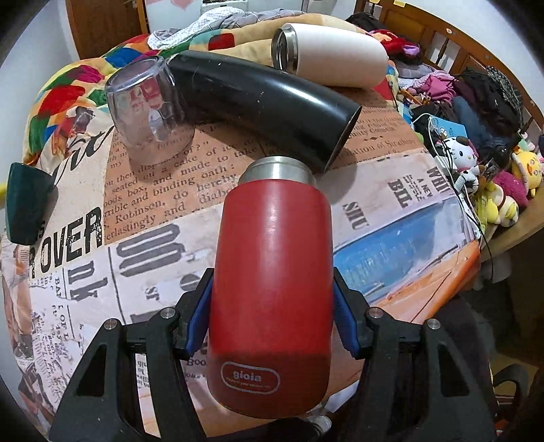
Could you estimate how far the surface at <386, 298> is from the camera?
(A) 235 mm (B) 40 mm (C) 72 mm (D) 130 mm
D
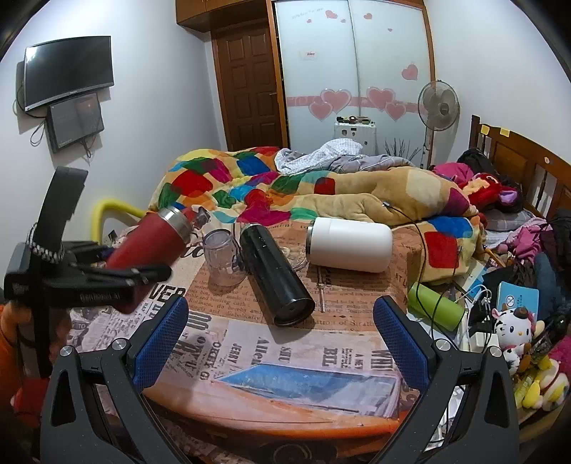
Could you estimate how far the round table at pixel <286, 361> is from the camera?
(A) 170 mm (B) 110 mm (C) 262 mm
C
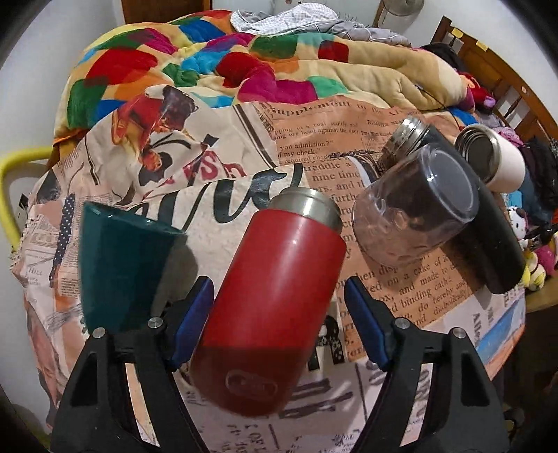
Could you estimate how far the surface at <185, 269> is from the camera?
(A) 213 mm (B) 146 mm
B
